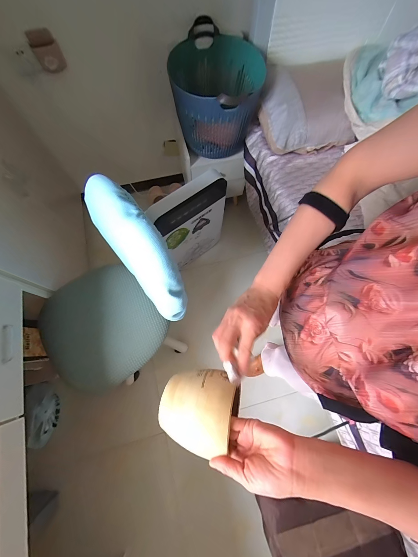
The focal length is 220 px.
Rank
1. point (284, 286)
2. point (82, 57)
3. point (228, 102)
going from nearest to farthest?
point (284, 286)
point (228, 102)
point (82, 57)

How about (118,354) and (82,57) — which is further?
(82,57)

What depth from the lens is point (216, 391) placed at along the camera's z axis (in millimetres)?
313

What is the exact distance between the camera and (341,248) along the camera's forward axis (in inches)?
15.75

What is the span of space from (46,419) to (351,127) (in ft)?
6.016

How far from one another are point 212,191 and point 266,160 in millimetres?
290

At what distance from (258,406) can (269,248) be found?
2.686ft

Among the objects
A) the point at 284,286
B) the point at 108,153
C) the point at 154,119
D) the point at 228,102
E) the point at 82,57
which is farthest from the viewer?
the point at 108,153

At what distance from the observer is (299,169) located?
93.5 cm

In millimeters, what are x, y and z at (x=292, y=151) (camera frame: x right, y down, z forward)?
(338, -514, 911)

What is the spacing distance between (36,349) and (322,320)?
3.865 ft

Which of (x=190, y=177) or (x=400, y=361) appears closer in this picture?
(x=400, y=361)

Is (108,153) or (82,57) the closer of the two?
(82,57)

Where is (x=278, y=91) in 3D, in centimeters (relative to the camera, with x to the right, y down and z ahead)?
(26.5, -71.3, 85.8)

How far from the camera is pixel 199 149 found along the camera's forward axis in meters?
1.014

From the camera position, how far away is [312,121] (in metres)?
0.865

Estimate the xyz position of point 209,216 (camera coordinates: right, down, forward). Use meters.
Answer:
(0.001, -0.285, 1.031)

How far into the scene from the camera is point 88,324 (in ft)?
2.648

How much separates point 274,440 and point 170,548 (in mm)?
1394

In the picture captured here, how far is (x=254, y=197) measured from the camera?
112.7 cm

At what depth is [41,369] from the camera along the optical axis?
41.61 inches

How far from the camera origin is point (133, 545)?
3.389 feet

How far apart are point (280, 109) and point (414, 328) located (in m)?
0.945
